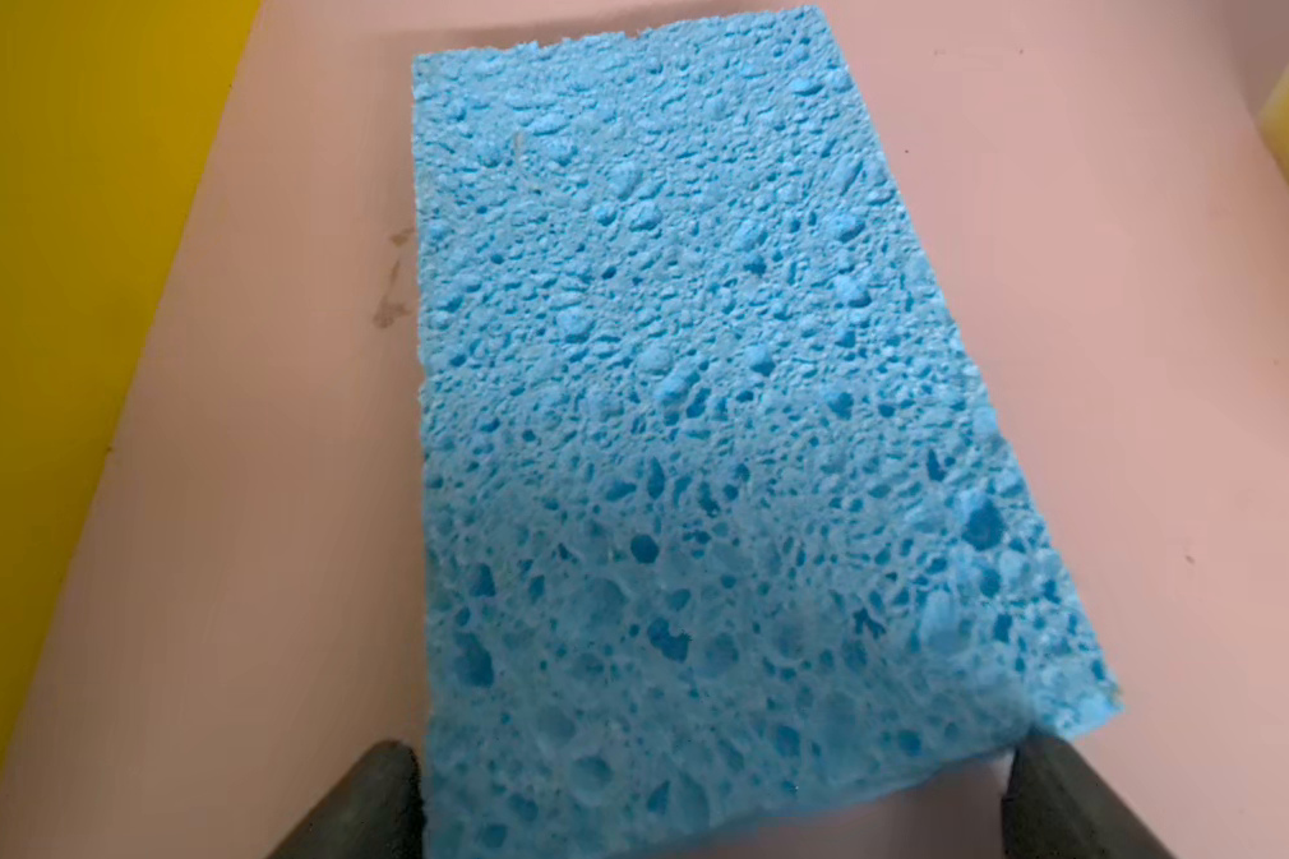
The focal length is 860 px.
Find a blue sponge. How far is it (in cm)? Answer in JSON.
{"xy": [756, 610], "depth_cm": 9.9}
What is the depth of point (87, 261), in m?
0.119
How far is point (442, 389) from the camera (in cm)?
11.5
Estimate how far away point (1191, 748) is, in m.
0.104
